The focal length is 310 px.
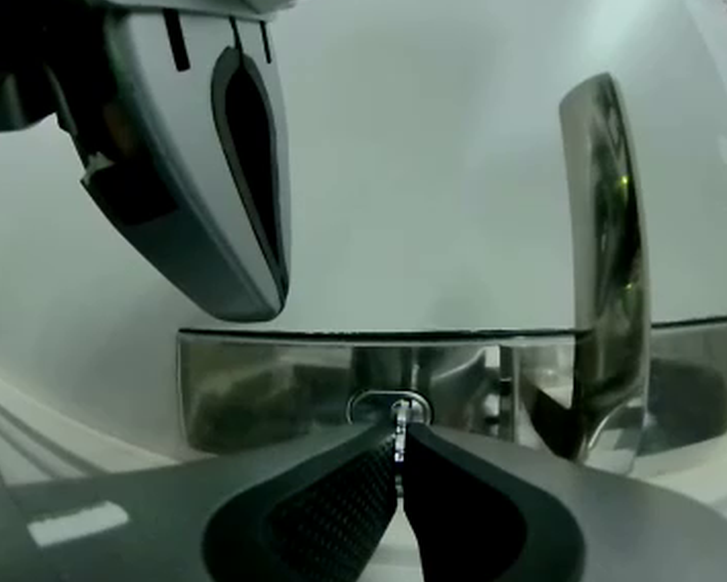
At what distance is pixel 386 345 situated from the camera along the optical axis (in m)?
0.143

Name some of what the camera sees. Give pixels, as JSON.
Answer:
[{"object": "round keyhole", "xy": [386, 412]}]

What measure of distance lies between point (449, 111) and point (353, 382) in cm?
15.0

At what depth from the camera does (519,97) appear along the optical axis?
13.9 cm

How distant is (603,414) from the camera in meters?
0.069

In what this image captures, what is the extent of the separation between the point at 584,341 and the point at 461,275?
0.072 meters

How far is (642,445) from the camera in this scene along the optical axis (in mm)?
112

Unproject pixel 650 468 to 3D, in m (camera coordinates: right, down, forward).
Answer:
(0.145, 0.098, 0.108)

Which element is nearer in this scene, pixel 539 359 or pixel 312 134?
pixel 539 359

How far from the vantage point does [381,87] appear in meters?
0.158

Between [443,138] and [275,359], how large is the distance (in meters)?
0.146

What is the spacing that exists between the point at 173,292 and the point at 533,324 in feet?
0.671

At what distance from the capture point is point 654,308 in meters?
0.118

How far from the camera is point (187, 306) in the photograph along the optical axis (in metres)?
0.178

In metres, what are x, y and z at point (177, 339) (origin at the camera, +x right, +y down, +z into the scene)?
(-0.113, 0.029, 0.178)

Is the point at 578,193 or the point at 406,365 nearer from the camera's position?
the point at 578,193

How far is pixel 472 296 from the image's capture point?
14.3 centimetres

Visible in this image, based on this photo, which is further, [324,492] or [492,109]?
[492,109]
